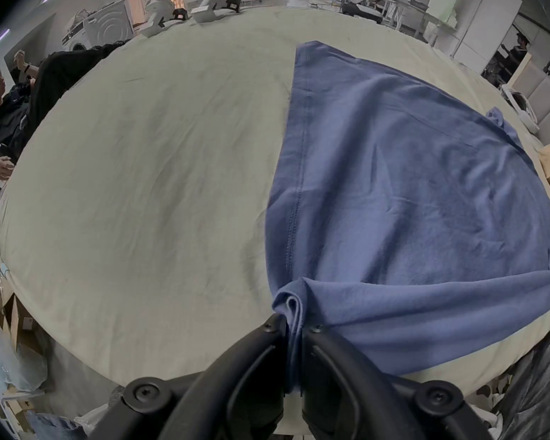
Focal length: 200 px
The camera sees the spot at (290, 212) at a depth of 14.2 centimetres.
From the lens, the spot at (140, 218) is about 13.9 centimetres away.
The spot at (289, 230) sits 13.9 centimetres from the camera.
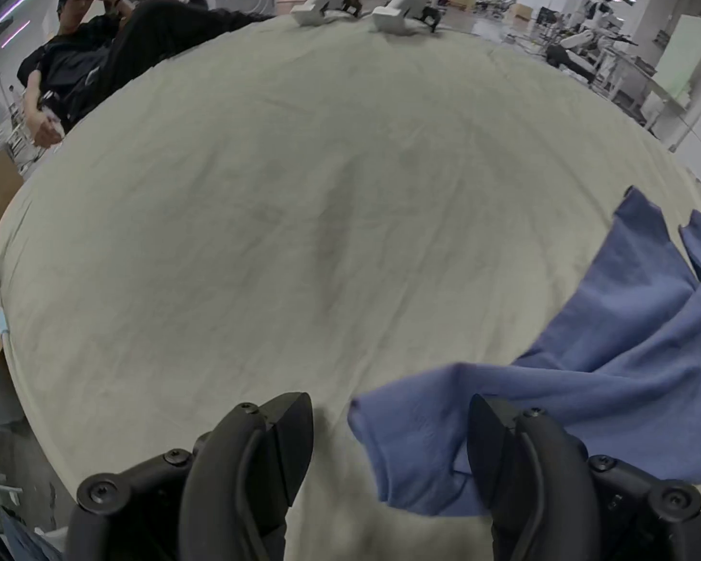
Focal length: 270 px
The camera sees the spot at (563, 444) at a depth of 5.3 centimetres.
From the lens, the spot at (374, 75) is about 30.4 centimetres away.
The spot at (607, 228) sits 19.2 centimetres from the camera.
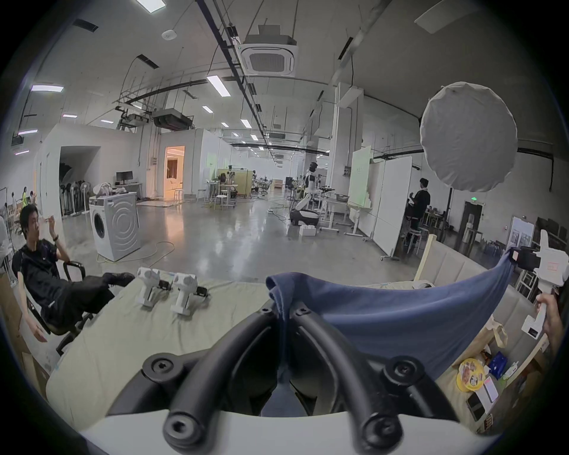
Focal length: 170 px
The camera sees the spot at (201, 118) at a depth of 533.2 centimetres.
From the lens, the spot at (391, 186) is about 263.0 centimetres away.
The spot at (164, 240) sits 237.5 centimetres from the camera.
